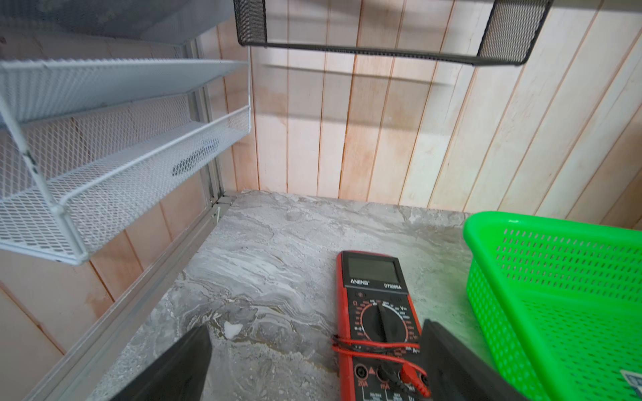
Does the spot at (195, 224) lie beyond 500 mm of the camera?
nope
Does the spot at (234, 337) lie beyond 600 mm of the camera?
nope
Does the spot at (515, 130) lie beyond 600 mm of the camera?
nope
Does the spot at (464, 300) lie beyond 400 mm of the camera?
nope
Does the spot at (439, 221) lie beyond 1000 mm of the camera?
nope
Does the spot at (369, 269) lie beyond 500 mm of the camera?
nope
